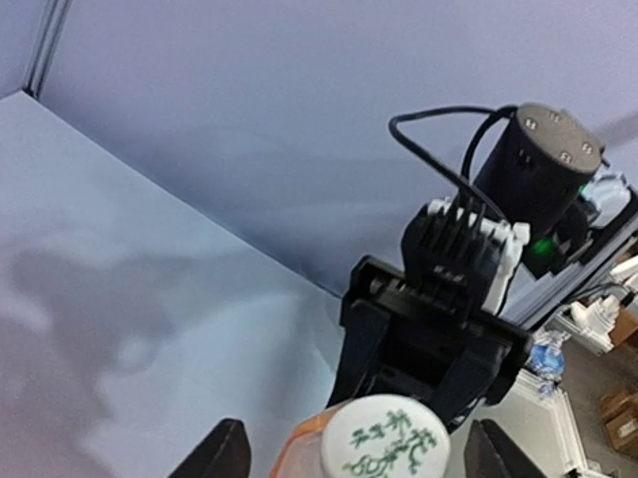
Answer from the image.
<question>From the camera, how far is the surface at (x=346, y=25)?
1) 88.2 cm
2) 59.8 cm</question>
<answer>2</answer>
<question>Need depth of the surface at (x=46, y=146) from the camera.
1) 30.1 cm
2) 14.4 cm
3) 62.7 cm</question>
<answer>3</answer>
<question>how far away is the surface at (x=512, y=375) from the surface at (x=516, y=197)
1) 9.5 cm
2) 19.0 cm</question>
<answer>1</answer>
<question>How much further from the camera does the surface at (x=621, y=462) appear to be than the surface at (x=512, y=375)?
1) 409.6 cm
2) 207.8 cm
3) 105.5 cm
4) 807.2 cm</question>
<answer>2</answer>
